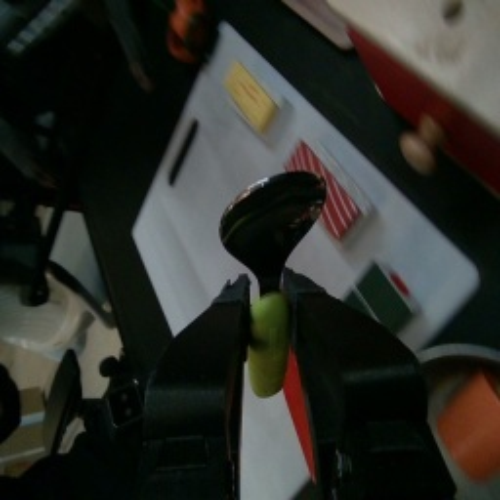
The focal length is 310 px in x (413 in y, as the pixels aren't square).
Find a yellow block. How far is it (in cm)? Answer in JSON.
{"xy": [249, 96], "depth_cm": 30.5}
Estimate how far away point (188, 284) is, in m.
0.390
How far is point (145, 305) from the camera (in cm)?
45.1
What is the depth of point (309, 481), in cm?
26.7
